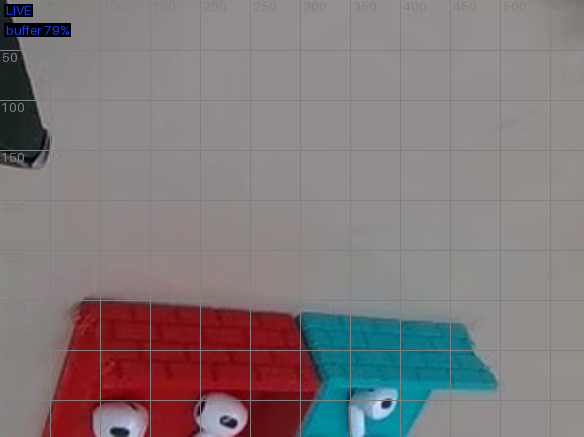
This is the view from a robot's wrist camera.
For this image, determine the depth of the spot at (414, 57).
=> 9.7 in.
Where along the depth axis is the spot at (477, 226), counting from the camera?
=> 11.5 in.
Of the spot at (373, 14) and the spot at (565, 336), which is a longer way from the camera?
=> The spot at (565, 336).
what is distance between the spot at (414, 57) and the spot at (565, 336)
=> 6.2 in.
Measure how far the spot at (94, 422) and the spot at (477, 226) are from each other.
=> 5.6 in.
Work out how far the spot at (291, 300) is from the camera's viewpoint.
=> 11.5 in.
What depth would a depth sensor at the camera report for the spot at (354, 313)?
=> 12.0 in.
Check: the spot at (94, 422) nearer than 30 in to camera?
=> Yes.
